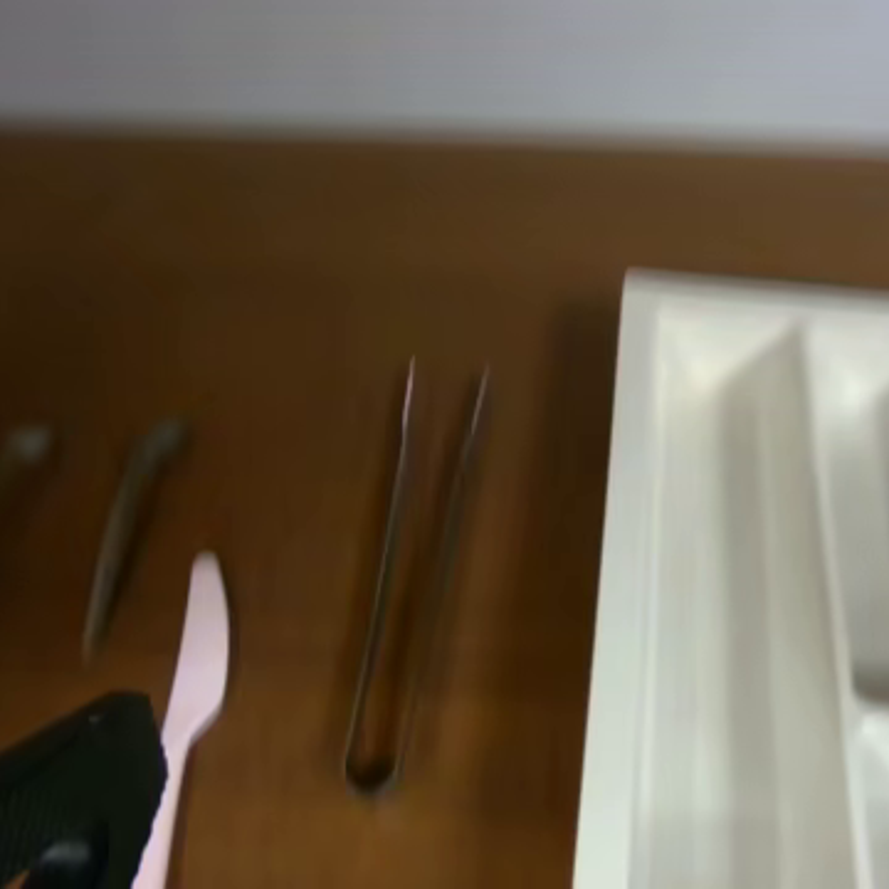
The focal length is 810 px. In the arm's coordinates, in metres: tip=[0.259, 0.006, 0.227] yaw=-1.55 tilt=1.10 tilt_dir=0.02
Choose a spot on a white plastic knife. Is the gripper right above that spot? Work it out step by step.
White plastic knife: pixel (196, 680)
Spot straight below the gripper: below the image
Error right in the image ≈ -0.145 m
Error up in the image ≈ 0.093 m
Image right, in the arm's axes = (cos(yaw), sin(yaw)) = (cos(-1.55), sin(-1.55)) = (0.021, -1.000)
Image up, in the arm's axes = (-sin(yaw), cos(yaw)) = (1.000, 0.021)
Move = error right · image right + error up · image up = -0.145 · (0.021, -1.000) + 0.093 · (1.000, 0.021) = (0.090, 0.147) m
Target = tip + move = (0.259, 0.006) + (0.090, 0.147) = (0.349, 0.153) m
Distance to move = √(0.090² + 0.147²) = 0.172 m
Lined up (within 0.02 m)? 0.172 ≥ 0.02, so no
